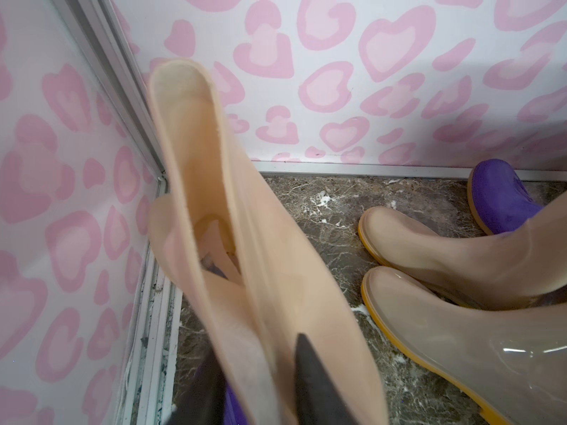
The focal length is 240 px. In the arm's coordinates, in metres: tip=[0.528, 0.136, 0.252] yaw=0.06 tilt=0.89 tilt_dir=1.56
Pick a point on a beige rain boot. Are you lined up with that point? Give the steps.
Beige rain boot: at (524, 359)
Spot straight below the gripper: (260, 346)
Error right in the picture ≈ 0.260 m
Error up in the picture ≈ -0.022 m
Picture right, in the arm's axes = (cos(yaw), sin(yaw)) = (cos(0.06), sin(0.06)) = (0.998, 0.060)
Picture up, in the arm's axes = (-sin(yaw), cos(yaw)) = (-0.060, 0.998)
Move = error right × picture right + error up × picture up = 0.260 × (0.998, 0.060) + (-0.022) × (-0.060, 0.998) = (0.261, -0.006) m
Goal = tip + move = (0.528, 0.136) + (0.261, -0.006) = (0.789, 0.130) m
Distance to move = √(0.261² + (-0.006)²) = 0.261 m
Lined up (within 0.02 m)? 0.261 ≥ 0.02, so no
